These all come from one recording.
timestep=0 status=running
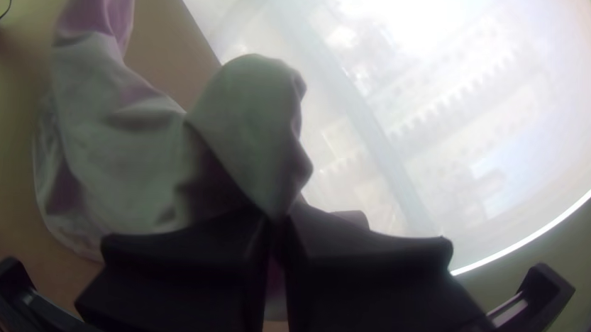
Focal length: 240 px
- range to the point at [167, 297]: 1.4 inches
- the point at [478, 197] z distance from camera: 23.5 inches
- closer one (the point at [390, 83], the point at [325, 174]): The point at [390, 83]
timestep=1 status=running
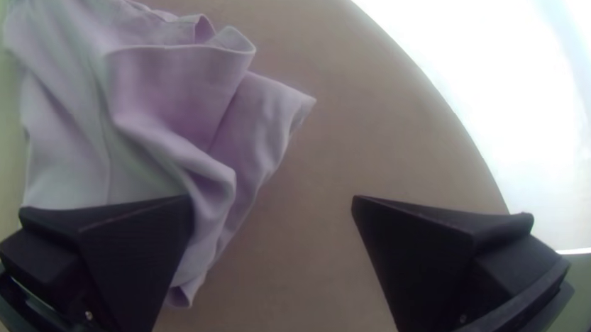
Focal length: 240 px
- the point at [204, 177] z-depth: 4.4 inches
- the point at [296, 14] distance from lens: 7.9 inches
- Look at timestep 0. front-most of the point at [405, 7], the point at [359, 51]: The point at [405, 7]
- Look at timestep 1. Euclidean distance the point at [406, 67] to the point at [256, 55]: 6.1 inches
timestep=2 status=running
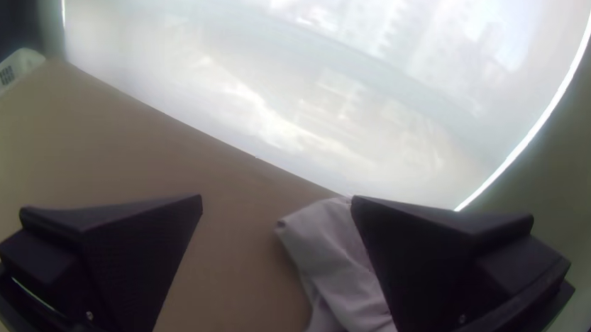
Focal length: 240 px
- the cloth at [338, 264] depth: 15.7 inches
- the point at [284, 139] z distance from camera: 28.6 inches
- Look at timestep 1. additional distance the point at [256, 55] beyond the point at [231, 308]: 1.1 inches
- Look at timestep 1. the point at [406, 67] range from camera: 8.7 inches
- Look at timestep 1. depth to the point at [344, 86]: 7.9 inches
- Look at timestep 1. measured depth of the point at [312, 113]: 7.5 inches
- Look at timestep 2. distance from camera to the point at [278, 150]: 29.9 inches
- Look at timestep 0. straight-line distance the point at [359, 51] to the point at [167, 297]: 29.8 inches
